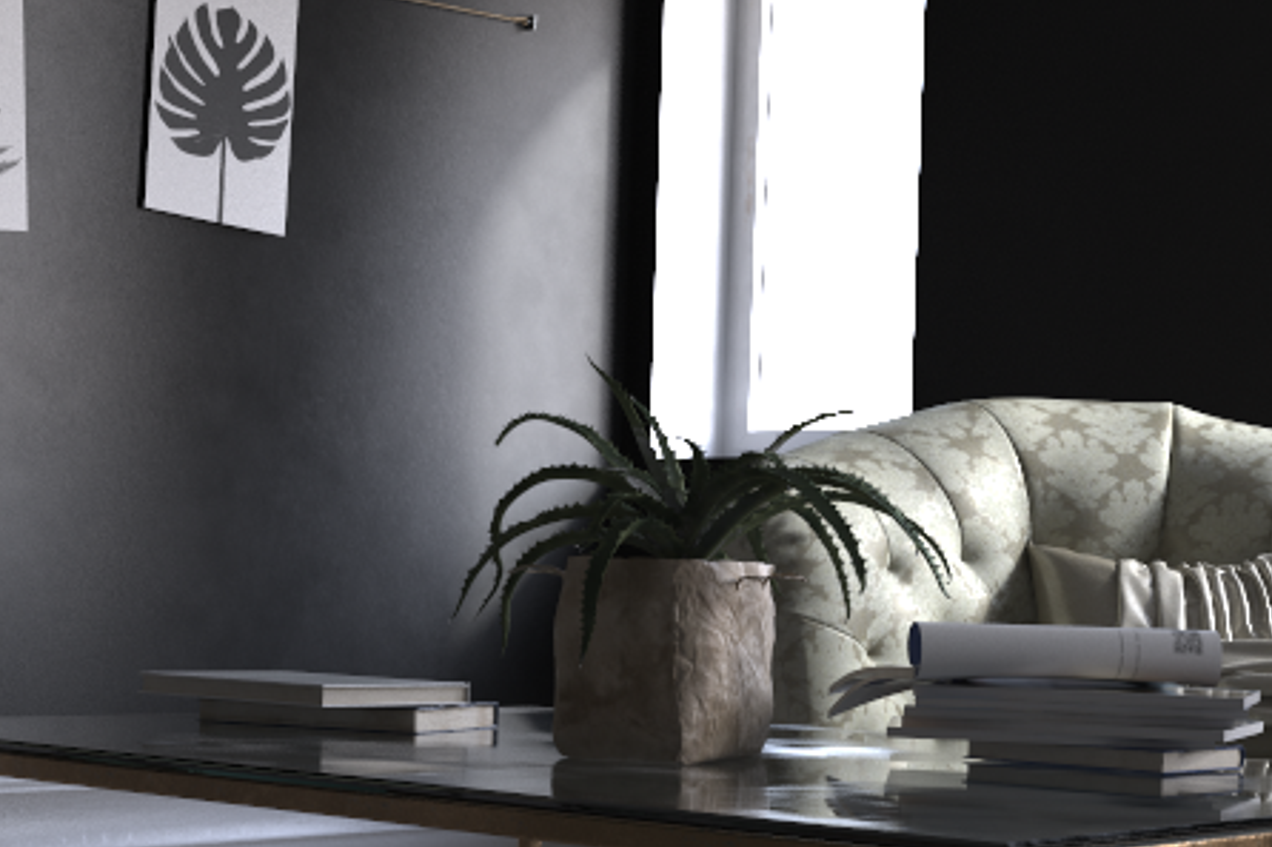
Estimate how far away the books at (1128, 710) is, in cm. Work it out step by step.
Endpoints: (915, 700), (1250, 711)
Physical size ≈ 34.1 cm
Size in pixels = √((1250 − 915)² + (711 − 700)²) = 335 px
Focal length ≈ 2530 px
Distance from the camera = focal length × physical size ÷ size in pixels = 2530 × 34.1 ÷ 335 = 257.5 cm
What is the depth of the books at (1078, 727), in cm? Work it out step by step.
Endpoints: (896, 727), (1260, 732)
Physical size ≈ 37.2 cm
Size in pixels = √((1260 − 896)² + (732 − 727)²) = 364 px
Distance from the camera = focal length × physical size ÷ size in pixels = 2530 × 37.2 ÷ 364 = 258.6 cm
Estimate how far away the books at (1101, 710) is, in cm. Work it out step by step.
Endpoints: (912, 702), (1251, 712)
Physical size ≈ 34.7 cm
Size in pixels = √((1251 − 912)² + (712 − 702)²) = 339 px
Distance from the camera = focal length × physical size ÷ size in pixels = 2530 × 34.7 ÷ 339 = 259.0 cm
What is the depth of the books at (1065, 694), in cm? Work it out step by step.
Endpoints: (912, 692), (1260, 701)
Physical size ≈ 35.3 cm
Size in pixels = √((1260 − 912)² + (701 − 692)²) = 348 px
Distance from the camera = focal length × physical size ÷ size in pixels = 2530 × 35.3 ÷ 348 = 256.6 cm
